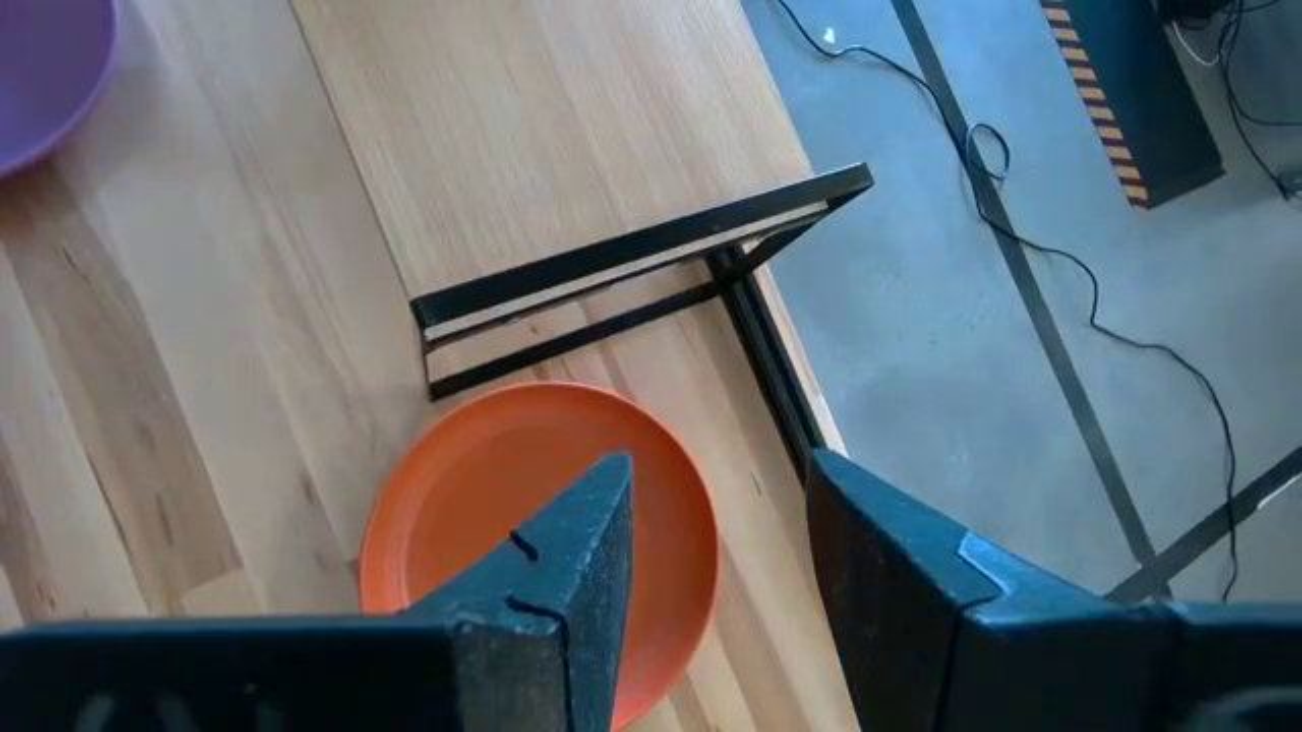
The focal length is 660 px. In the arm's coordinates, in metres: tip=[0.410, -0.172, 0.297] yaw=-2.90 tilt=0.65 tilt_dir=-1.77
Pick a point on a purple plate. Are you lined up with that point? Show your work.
Purple plate: at (55, 31)
Spot straight below the gripper: (520, 505)
Error right in the image: about -0.255 m
Error up in the image: about 0.240 m
Image right, in the arm's axes = (cos(yaw), sin(yaw)) = (cos(-2.90), sin(-2.90)) = (-0.971, -0.239)
Image up, in the arm's axes = (-sin(yaw), cos(yaw)) = (0.239, -0.971)
Move = error right * image right + error up * image up = -0.255 * (-0.971, -0.239) + 0.240 * (0.239, -0.971) = (0.305, -0.172) m
New position = tip + move = (0.410, -0.172) + (0.305, -0.172) = (0.715, -0.344) m
Distance to move = sqrt(0.305^2 + (-0.172)^2) = 0.350 m
Lined up (within 0.02 m)? 0.350 >= 0.02, so no
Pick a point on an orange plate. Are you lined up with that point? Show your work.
Orange plate: at (521, 438)
Spot straight below the gripper: (520, 505)
Error right in the image: about -0.003 m
Error up in the image: about 0.039 m
Image right, in the arm's axes = (cos(yaw), sin(yaw)) = (cos(-2.90), sin(-2.90)) = (-0.971, -0.239)
Image up, in the arm's axes = (-sin(yaw), cos(yaw)) = (0.239, -0.971)
Move = error right * image right + error up * image up = -0.003 * (-0.971, -0.239) + 0.039 * (0.239, -0.971) = (0.012, -0.037) m
New position = tip + move = (0.410, -0.172) + (0.012, -0.037) = (0.422, -0.209) m
Distance to move = sqrt(0.012^2 + (-0.037)^2) = 0.039 m
Lined up (within 0.02 m)? 0.039 >= 0.02, so no
